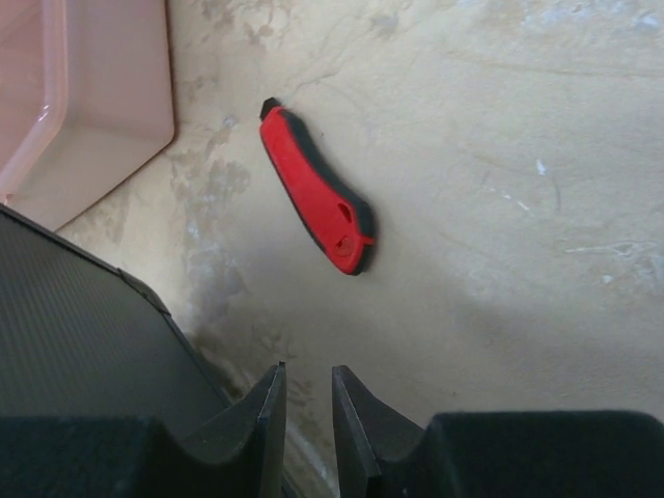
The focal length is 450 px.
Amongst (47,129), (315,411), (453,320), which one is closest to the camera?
(453,320)

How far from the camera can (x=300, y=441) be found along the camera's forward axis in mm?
310

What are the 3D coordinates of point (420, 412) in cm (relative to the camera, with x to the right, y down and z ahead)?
(4.9, 9.1, 25.1)

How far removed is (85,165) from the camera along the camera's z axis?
1.408 ft

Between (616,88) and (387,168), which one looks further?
(387,168)

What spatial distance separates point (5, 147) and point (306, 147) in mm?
272

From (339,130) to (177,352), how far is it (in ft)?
0.682

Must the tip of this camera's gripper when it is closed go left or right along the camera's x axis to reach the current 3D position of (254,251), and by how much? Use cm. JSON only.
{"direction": "left", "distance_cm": 5.3}

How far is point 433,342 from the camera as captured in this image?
0.248 meters

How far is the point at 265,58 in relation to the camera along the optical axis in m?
0.353

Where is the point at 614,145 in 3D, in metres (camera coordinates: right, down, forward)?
(0.121, -0.044, 0.197)

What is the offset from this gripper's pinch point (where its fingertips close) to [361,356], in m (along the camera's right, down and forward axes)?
(0.026, 0.029, 0.133)

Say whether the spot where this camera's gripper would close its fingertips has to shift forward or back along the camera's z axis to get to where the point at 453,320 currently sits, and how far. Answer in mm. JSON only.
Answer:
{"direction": "forward", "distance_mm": 95}

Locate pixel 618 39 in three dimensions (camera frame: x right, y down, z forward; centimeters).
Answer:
(12.3, -9.0, 19.7)

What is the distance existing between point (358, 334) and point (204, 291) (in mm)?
172

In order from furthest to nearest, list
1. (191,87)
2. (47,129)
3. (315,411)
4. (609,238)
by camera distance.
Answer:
(191,87)
(47,129)
(315,411)
(609,238)

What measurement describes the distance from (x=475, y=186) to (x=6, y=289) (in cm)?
23.2

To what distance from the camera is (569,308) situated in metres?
0.205

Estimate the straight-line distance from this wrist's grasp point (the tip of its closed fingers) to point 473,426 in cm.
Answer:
11.6

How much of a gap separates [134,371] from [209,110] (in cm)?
24.5

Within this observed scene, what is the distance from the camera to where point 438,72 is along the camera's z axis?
0.253 m

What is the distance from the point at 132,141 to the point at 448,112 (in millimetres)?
294

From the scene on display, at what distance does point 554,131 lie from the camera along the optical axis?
213 millimetres

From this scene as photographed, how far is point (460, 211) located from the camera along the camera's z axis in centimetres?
24.1

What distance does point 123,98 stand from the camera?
385 millimetres

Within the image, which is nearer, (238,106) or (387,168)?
(387,168)

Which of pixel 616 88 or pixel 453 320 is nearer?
pixel 616 88
